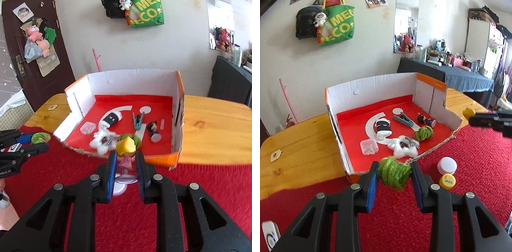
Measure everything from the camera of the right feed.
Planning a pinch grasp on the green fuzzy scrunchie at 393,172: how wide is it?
roughly 30 mm
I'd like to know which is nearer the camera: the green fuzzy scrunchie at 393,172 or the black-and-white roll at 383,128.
The green fuzzy scrunchie, it seems.
